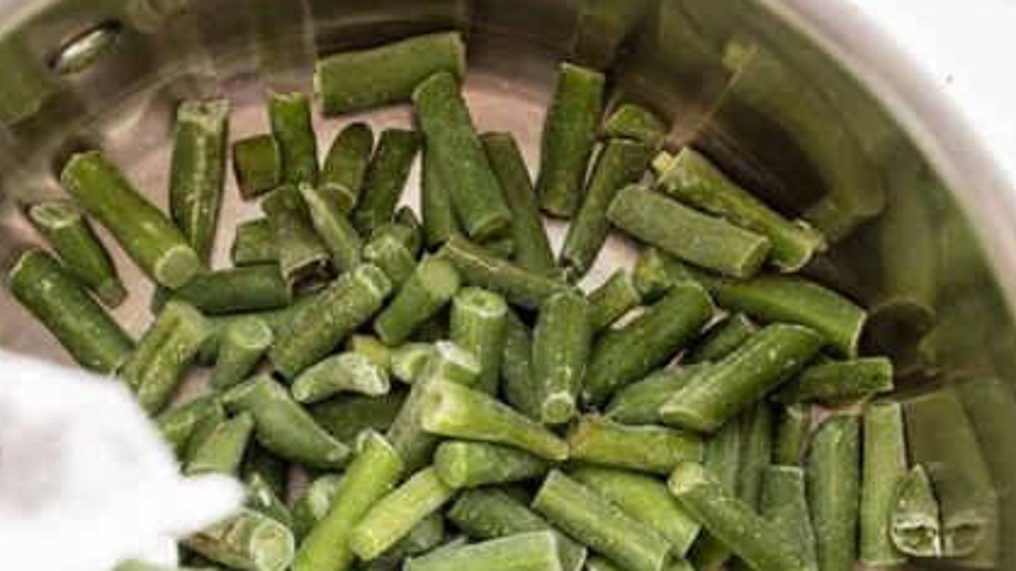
the frozen green bean near (460, 159) camera range = 519 mm
distance the green bean piece near (834, 506) to the frozen green bean near (460, 159) = 96 mm
the green bean piece near (834, 506) z-depth = 520 mm
larger camera distance the spot at (61, 555) or the spot at (963, 59) = the spot at (963, 59)
